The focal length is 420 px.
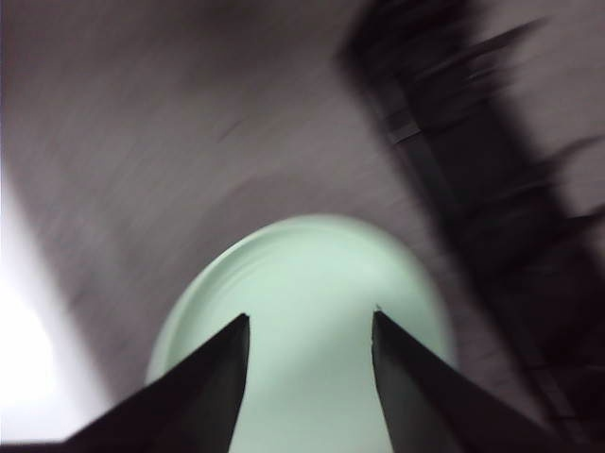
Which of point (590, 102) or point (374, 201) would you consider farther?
point (590, 102)

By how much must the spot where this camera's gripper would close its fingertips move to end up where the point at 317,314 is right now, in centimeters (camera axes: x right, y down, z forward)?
(0.4, 3.8, 19.5)

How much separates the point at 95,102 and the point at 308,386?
0.261 m

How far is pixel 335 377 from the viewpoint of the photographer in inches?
12.30

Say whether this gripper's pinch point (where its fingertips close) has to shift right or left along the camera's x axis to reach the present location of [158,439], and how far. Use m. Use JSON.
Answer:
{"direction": "left", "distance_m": 0.025}

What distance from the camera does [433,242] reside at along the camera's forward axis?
0.354 meters

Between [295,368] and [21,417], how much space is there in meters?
0.178

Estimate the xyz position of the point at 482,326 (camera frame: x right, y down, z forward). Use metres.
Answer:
(0.141, 0.083, 0.350)

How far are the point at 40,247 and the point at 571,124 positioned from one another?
466 millimetres

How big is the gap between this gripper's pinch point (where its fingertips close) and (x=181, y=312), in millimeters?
191

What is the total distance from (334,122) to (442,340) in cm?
19.8

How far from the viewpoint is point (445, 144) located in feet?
1.165

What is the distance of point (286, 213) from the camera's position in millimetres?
334

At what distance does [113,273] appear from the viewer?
0.978 feet

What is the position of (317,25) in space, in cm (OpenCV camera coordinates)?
(0.6, -17.1, 36.7)

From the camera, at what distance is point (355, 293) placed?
1.074ft

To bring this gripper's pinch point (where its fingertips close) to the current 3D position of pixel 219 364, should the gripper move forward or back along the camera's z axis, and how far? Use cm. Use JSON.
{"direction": "back", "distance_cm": 3.1}

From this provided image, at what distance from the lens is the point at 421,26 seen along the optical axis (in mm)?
367

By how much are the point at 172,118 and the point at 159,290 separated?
0.131 meters

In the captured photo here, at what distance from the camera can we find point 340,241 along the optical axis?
332 millimetres

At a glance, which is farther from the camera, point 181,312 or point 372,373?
point 372,373

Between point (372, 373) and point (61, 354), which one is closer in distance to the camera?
point (61, 354)

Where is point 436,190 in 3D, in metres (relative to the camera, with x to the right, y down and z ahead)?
(0.102, -0.029, 0.346)

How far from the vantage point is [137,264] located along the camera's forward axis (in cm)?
30.3

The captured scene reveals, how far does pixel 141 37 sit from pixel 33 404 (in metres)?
0.272

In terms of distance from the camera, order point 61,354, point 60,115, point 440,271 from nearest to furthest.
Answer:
point 61,354 → point 60,115 → point 440,271

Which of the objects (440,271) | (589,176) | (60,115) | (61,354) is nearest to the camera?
(61,354)
